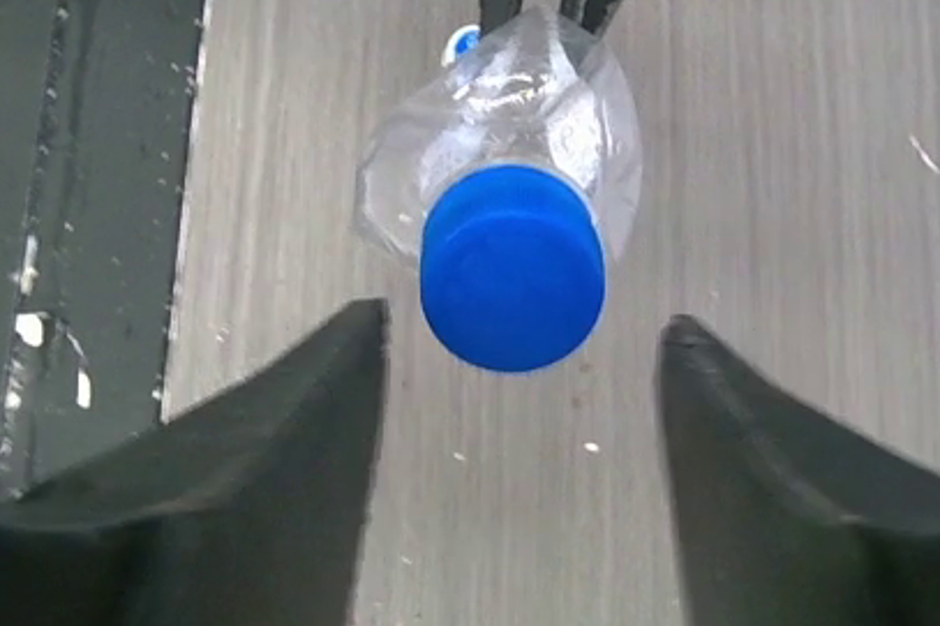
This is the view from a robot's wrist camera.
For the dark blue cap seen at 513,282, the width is 28 mm.
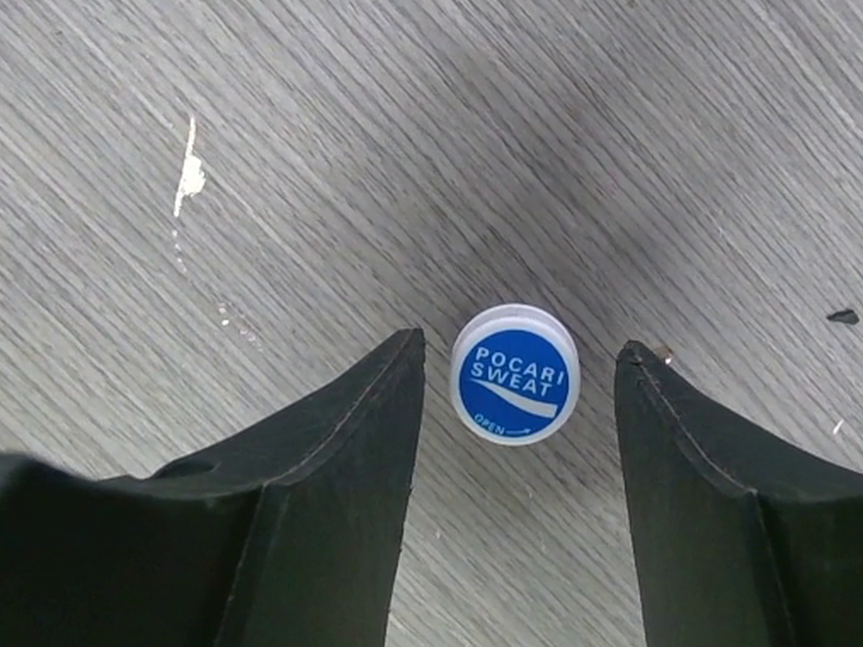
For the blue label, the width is 24 mm.
